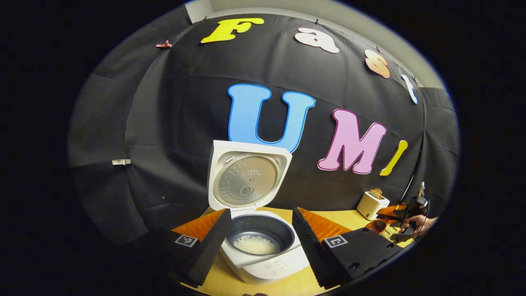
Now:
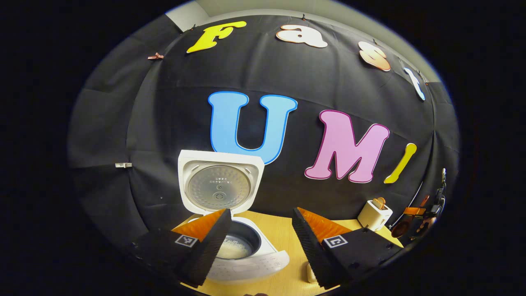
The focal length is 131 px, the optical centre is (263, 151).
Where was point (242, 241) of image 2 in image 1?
[267, 235]
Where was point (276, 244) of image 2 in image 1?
hidden
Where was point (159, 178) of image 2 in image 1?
[161, 176]
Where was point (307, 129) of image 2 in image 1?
[321, 125]
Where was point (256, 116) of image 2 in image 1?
[275, 111]
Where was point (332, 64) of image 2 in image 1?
[343, 69]
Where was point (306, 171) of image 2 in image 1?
[319, 162]
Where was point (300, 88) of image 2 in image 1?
[317, 87]
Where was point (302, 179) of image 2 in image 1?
[314, 171]
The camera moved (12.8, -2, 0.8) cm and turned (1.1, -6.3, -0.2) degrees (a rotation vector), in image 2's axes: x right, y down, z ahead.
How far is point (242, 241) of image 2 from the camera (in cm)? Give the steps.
In image 1: (267, 235)
Lens distortion: too large to triangulate
Depth ≈ 38.4 cm
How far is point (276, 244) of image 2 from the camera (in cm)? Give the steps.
In image 1: hidden, so can't triangulate
Depth ≈ 42.6 cm
